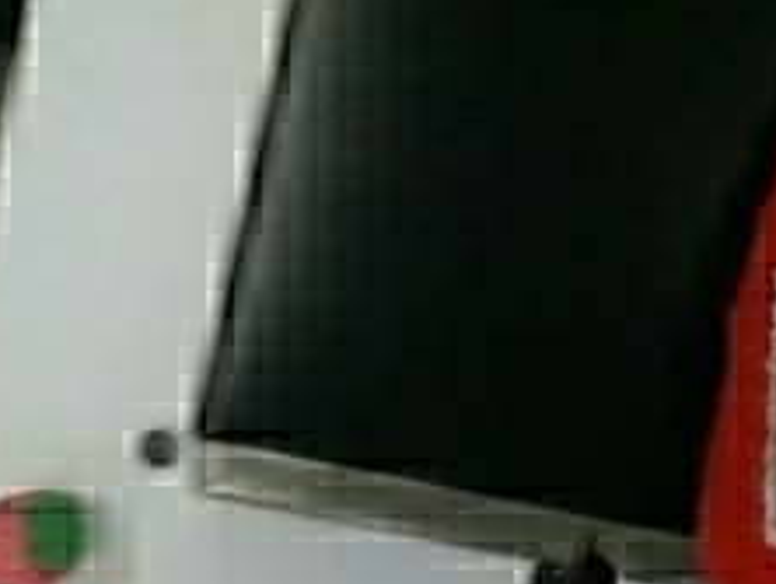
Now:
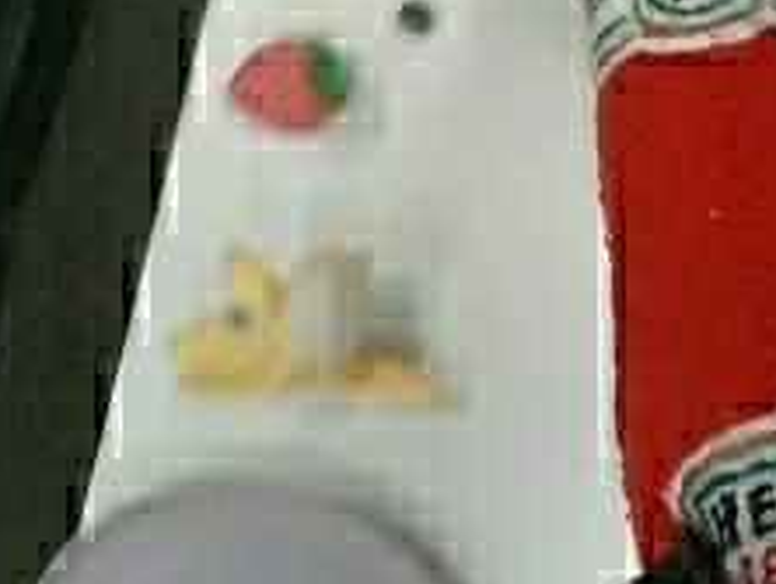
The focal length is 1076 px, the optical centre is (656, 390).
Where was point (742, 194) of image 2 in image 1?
moved
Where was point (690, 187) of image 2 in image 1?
moved
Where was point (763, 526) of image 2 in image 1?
moved
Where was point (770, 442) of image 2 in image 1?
moved
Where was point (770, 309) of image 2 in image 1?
moved
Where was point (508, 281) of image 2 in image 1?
out of view
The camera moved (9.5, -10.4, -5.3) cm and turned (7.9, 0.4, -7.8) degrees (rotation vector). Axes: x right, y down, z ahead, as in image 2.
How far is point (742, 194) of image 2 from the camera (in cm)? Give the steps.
In image 1: it moved, so can't triangulate
Depth ≈ 16.8 cm
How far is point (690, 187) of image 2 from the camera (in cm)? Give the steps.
In image 1: it moved, so can't triangulate
Depth ≈ 17.1 cm
